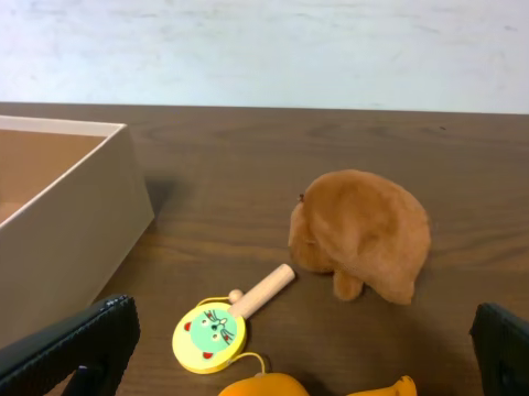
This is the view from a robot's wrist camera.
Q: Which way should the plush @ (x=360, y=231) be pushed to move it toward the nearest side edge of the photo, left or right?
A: right
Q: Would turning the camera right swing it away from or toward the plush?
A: toward
